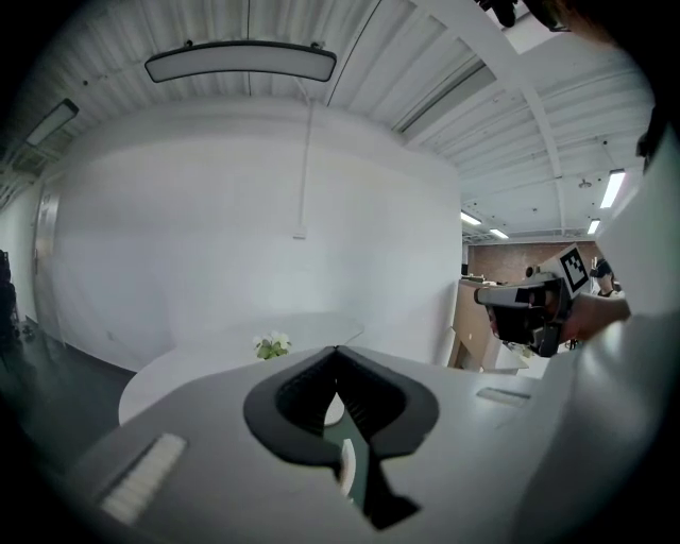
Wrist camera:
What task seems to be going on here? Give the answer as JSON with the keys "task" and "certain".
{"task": "someone seems to be using hand-held grippers near a table with flowers, perhaps to record a demonstration", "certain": false}

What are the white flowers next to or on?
A white round-edged table

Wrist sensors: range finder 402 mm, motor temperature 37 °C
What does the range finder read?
402 mm

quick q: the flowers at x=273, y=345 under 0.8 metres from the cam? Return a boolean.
true

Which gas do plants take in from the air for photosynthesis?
Carbon dioxide

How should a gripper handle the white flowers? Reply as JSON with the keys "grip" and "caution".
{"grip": "light and slow", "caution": "avoid crushing the petals or leaves"}

